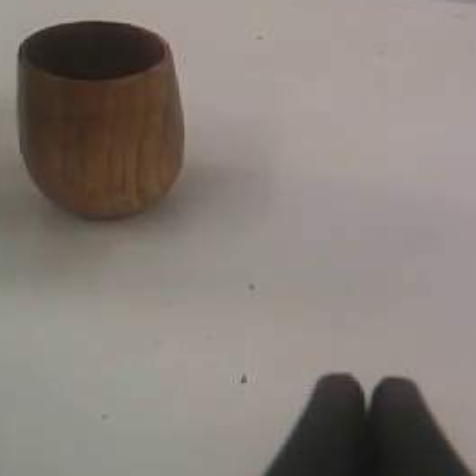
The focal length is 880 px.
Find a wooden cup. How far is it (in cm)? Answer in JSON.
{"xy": [99, 93], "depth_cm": 41.1}
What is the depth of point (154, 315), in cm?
39.7
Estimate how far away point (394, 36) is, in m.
0.690
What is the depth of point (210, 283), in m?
0.419
